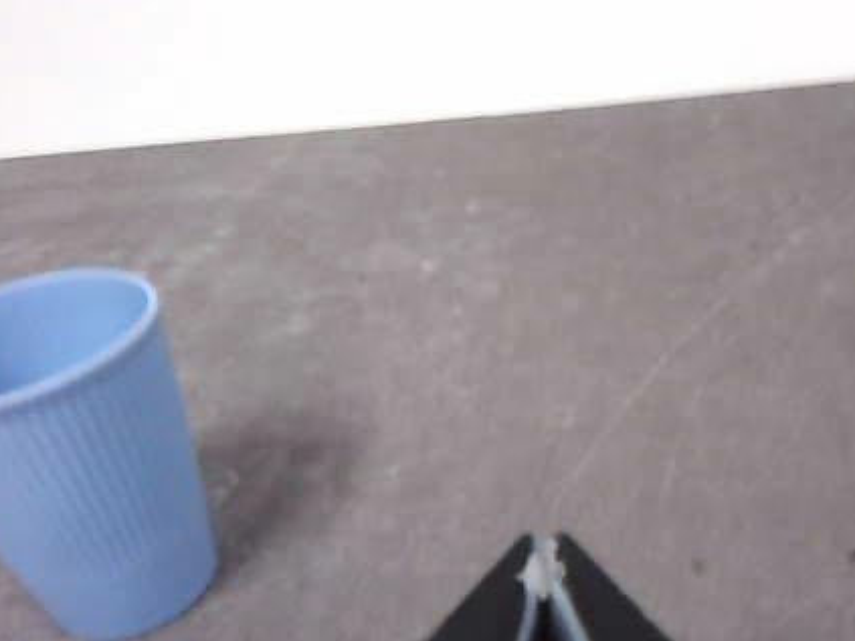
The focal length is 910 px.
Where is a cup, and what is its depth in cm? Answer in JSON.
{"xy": [61, 451], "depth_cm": 25.8}
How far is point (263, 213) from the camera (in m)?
0.613
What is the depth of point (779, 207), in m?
0.529
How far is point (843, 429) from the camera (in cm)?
35.6
